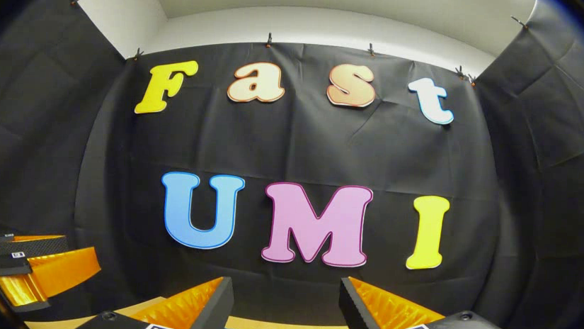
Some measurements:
> Find the depth of pixel [441, 62].
Pixel [441, 62] lies at roughly 110 cm from the camera.
> Find the depth of pixel [342, 67].
Pixel [342, 67] lies at roughly 91 cm from the camera.
> Find the depth of pixel [127, 298].
Pixel [127, 298] lies at roughly 58 cm from the camera.
> Find the depth of pixel [200, 30].
Pixel [200, 30] lies at roughly 114 cm from the camera.
> Find the depth of pixel [218, 78].
Pixel [218, 78] lies at roughly 90 cm from the camera.
